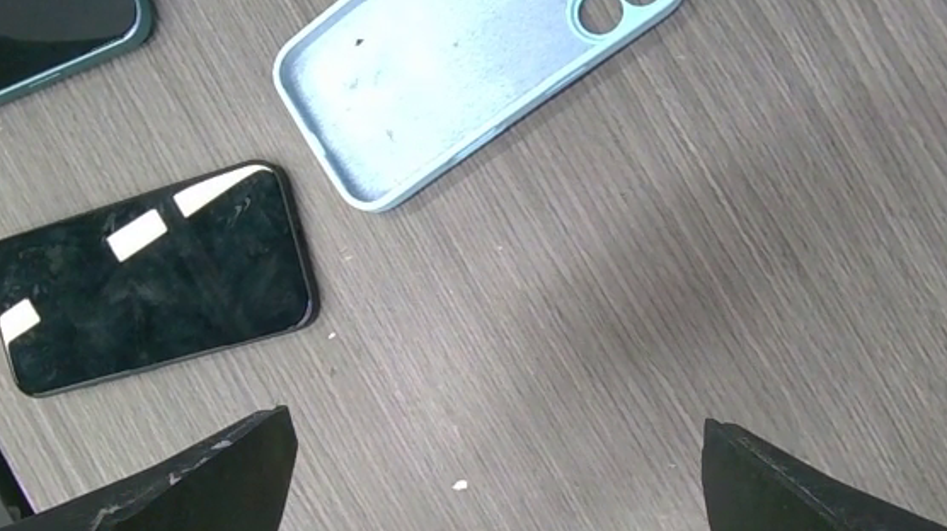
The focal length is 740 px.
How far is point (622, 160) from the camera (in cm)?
27.5
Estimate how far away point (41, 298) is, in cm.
31.6
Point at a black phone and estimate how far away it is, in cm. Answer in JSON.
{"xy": [160, 279], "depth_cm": 30.6}
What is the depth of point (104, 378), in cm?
31.8
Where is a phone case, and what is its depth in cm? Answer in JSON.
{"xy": [452, 41], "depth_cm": 27.9}
